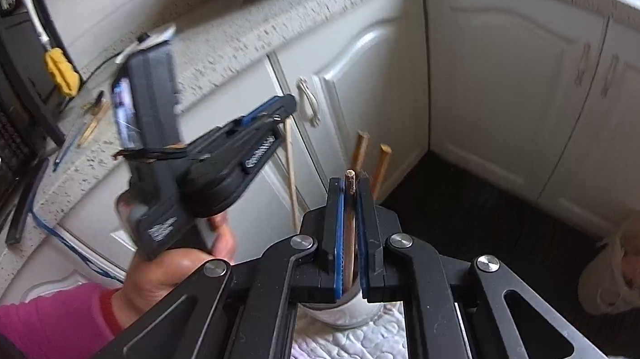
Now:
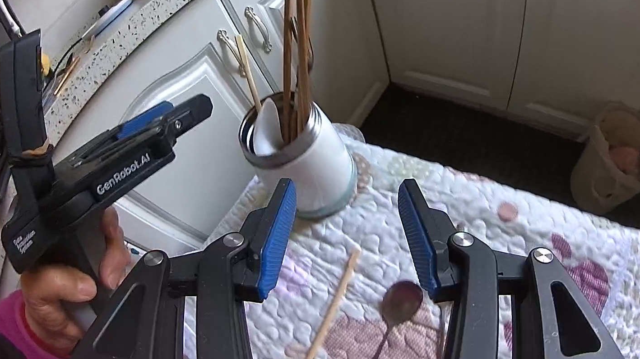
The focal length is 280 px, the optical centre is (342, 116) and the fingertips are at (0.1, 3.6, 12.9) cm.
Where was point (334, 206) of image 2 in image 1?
[357, 323]
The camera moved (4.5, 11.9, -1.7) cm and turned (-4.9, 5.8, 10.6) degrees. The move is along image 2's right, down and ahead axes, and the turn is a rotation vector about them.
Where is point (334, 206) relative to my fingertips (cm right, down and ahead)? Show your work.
Same point in image 1: (357, 323)
Lens distortion: too large to triangulate
Estimated depth ≈ 31.0 cm
Right of the camera ≈ -0.9 cm
Down from the camera ≈ 10.4 cm
Offset = (right, down, depth) − fingertips = (-0.9, 10.4, 31.0) − (0.1, 3.6, 12.9) = (-1.0, 6.8, 18.1) cm
Between the fingers? no
